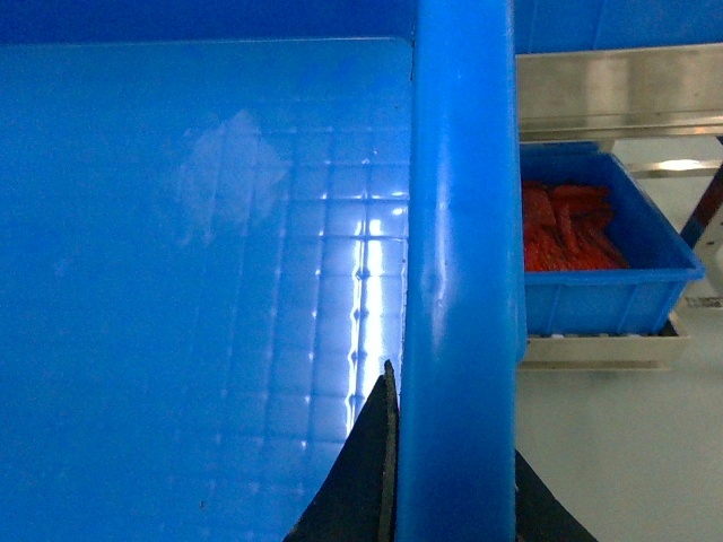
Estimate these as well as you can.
point (193, 160) camera range (centimetres) ... 25.9
distance from camera to point (80, 445) (centimetres) ... 22.2
depth at point (218, 330) (centimetres) ... 23.3
point (233, 117) depth from viewpoint (centimetres) ... 26.3
point (351, 157) distance from lens (centimetres) ... 25.1
depth of point (217, 377) (centimetres) ... 22.6
range to point (166, 290) (centimetres) ... 24.1
